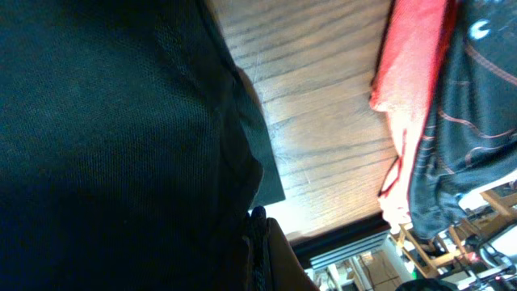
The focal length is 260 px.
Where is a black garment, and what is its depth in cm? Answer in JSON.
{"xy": [132, 170], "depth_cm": 10.9}
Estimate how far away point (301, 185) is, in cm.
20.9
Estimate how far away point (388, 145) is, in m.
0.204
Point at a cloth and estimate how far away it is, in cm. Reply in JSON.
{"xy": [421, 27], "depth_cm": 11.6}
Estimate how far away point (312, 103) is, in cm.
14.7
